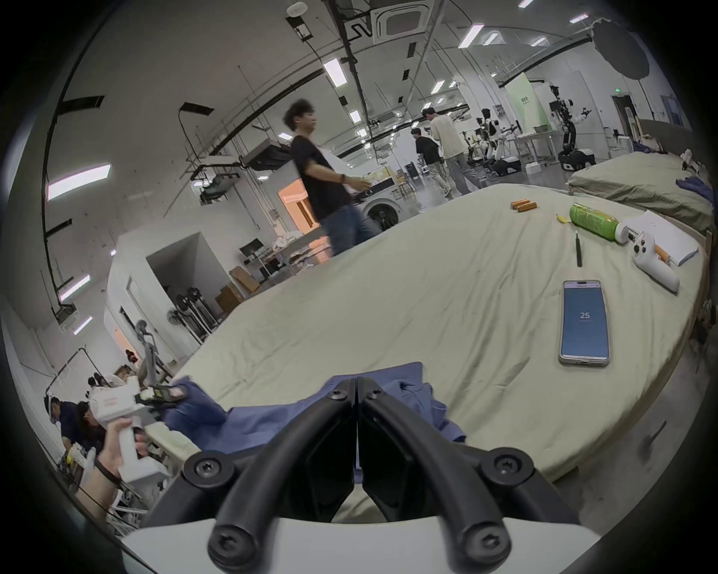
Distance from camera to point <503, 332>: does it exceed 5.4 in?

Yes

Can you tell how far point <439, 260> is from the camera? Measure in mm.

That's 546 mm.

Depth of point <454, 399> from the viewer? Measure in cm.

Around 22.1 cm.

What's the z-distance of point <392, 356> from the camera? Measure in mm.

About 345 mm.

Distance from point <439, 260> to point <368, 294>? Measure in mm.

Just about 216 mm.

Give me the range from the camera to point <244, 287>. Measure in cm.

Roughly 556.3 cm.

